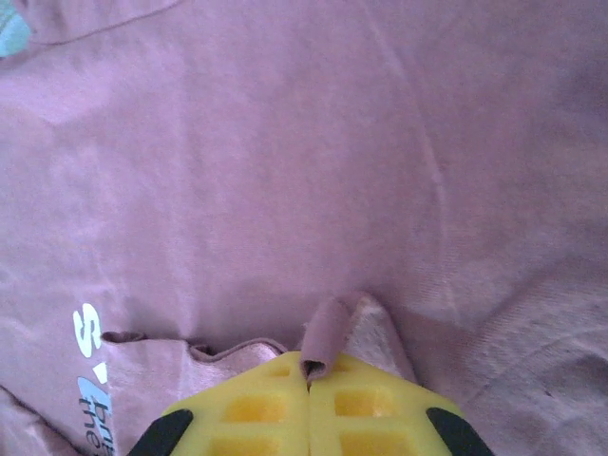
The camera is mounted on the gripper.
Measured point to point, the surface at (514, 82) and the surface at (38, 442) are 38.2 centimeters apart.
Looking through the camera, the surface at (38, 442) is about 28.7 centimeters away.
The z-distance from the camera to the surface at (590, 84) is 6.6 centimeters.
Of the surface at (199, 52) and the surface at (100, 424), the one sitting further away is the surface at (100, 424).
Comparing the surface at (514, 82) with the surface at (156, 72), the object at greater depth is the surface at (156, 72).
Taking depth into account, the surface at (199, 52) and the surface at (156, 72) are 2.3 centimeters apart.
